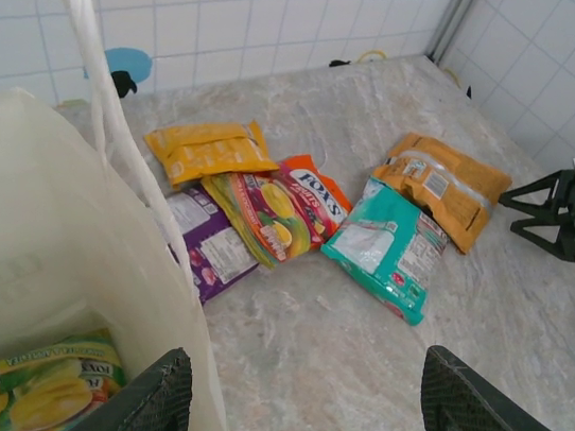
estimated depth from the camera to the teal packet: 18.9 inches
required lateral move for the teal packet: right
